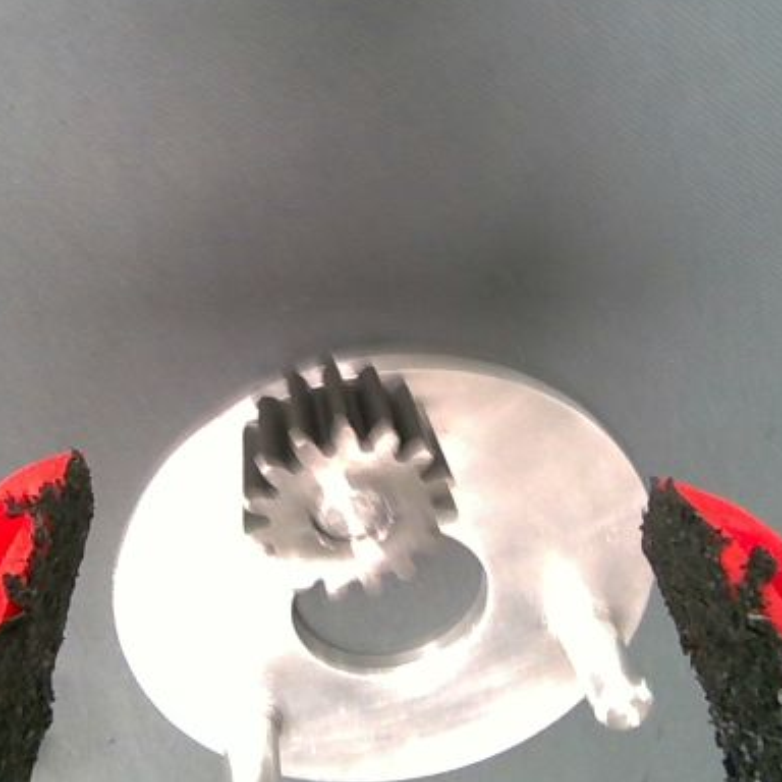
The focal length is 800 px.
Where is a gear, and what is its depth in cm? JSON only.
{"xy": [345, 465], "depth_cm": 14.1}
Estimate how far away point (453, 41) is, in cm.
14.9
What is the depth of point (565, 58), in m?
0.152
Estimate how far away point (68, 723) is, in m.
0.216
